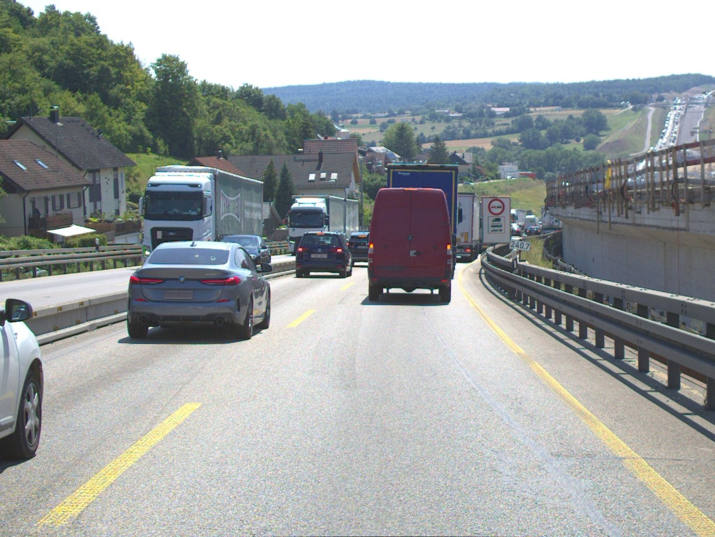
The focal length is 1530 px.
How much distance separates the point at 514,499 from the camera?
912 cm

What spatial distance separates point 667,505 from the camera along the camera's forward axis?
29.3 ft

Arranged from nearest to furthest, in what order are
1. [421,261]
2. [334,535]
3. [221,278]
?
[334,535], [221,278], [421,261]

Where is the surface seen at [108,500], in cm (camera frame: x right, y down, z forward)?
(-144, 133, 889)

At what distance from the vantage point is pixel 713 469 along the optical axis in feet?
34.0

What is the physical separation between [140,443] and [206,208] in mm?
53518

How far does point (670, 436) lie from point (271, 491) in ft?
13.8

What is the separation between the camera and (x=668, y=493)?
937cm

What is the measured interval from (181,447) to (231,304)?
10.1m

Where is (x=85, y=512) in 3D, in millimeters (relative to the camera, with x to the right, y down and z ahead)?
(-1498, 1334, 8466)

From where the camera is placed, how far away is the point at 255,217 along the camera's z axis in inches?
2798

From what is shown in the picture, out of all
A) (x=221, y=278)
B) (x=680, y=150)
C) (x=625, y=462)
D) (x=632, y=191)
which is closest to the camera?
(x=625, y=462)

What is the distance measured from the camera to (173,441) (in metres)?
11.5

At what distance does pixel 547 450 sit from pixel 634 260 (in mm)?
52952

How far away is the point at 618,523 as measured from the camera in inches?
331

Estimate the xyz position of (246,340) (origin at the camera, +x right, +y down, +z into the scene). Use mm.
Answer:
(-1601, 1031, 22037)

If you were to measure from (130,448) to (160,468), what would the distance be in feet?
3.18

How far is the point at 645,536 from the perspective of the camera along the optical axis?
314 inches

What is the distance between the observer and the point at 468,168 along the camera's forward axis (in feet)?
180

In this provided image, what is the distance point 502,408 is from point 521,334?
428 inches

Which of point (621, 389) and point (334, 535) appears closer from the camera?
point (334, 535)

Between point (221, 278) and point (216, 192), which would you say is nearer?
point (221, 278)
